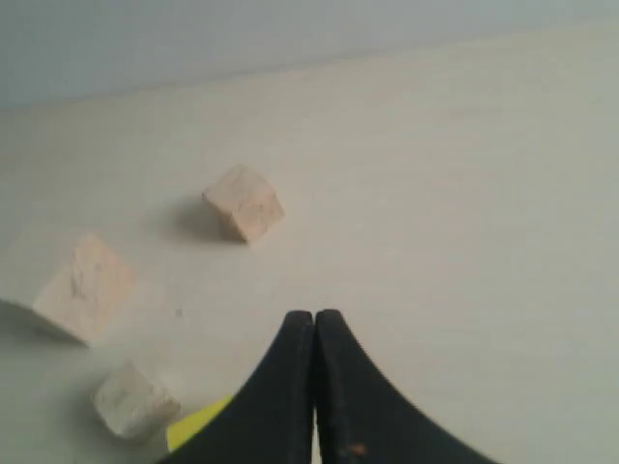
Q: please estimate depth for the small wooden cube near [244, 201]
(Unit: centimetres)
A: around 42.3 centimetres
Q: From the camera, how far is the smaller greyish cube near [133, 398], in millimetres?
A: around 338 millimetres
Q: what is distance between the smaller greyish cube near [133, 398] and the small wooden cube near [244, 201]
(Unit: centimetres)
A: around 17.7 centimetres
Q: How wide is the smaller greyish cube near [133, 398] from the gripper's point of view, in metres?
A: around 0.052 metres
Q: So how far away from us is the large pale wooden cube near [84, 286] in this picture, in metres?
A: around 0.409 metres
